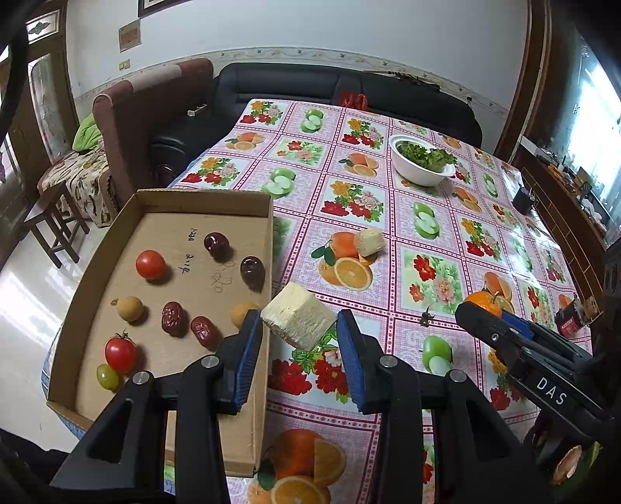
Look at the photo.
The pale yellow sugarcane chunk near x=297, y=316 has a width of 3.1 cm.
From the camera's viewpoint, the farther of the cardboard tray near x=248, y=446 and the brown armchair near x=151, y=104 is the brown armchair.
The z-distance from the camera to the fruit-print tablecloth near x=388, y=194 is 38.4 cm.
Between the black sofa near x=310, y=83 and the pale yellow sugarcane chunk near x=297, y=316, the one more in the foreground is the pale yellow sugarcane chunk.
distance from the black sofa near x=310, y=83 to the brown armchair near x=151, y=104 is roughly 96.2 cm
